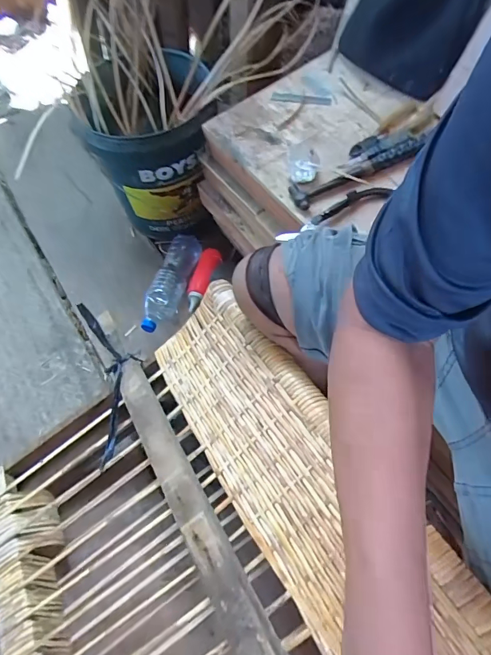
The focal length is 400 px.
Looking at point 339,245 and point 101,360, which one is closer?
point 339,245

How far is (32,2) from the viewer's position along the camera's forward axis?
1853 mm

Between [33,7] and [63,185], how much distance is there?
1.51m

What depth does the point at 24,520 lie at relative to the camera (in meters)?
0.67

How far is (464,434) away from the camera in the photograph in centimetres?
42.2

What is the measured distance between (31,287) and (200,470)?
2.280ft

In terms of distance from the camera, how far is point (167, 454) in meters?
0.58

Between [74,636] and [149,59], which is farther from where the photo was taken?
[149,59]

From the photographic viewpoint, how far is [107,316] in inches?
30.11

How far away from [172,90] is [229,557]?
0.82m

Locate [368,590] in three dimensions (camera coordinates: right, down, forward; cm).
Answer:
(6.4, 13.6, 20.8)

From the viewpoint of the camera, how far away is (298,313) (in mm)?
520

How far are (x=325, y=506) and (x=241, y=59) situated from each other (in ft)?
3.14

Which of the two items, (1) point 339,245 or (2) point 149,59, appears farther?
(2) point 149,59

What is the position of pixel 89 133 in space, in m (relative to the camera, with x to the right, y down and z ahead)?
(-0.303, -0.378, 0.782)

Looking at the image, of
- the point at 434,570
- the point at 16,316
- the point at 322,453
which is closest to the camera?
the point at 434,570

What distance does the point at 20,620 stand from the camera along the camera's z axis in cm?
57.2

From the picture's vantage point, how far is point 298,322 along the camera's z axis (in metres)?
0.53

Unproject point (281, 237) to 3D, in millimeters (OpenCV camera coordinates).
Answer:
(56, -141, 630)

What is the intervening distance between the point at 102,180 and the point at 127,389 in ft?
2.06

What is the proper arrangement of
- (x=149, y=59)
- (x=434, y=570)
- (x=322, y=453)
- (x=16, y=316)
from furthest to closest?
(x=16, y=316) > (x=149, y=59) > (x=322, y=453) > (x=434, y=570)

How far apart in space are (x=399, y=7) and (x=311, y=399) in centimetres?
71.5

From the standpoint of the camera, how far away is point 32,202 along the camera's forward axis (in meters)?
1.08
